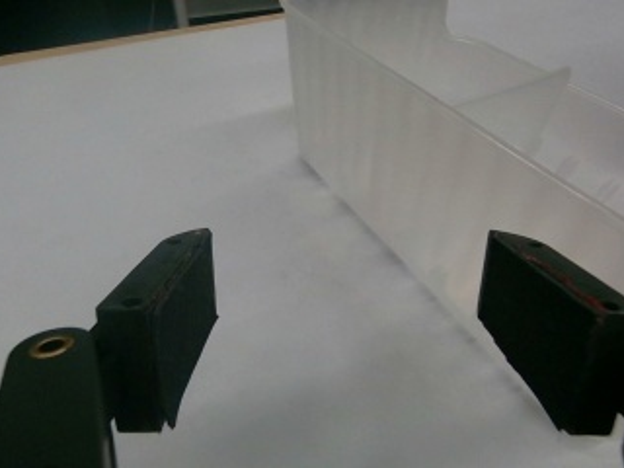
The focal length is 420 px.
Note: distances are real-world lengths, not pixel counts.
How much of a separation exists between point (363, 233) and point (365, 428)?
0.100 metres

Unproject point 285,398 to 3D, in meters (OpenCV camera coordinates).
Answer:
(-0.010, 0.064, 0.163)

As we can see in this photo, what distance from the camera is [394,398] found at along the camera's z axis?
0.164 metres

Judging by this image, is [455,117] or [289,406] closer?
[455,117]

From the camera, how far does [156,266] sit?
0.252 feet

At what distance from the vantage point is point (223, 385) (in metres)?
0.166

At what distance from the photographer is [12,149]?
0.267 meters

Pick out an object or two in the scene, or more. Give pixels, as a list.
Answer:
- clear plastic tray [439,184]

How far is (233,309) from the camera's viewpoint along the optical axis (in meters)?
0.190

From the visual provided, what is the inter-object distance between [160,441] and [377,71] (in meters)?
0.158

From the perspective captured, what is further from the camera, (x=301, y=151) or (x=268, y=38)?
(x=268, y=38)

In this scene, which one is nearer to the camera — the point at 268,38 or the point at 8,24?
the point at 268,38

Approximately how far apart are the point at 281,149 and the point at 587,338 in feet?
0.753

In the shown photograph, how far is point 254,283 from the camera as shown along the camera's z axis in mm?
200

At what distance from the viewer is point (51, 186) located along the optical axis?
0.800ft

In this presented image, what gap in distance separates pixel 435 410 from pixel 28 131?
0.300 meters

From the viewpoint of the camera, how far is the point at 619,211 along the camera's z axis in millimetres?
231

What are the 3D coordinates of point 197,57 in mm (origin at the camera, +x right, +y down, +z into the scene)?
(-100, -154, 367)
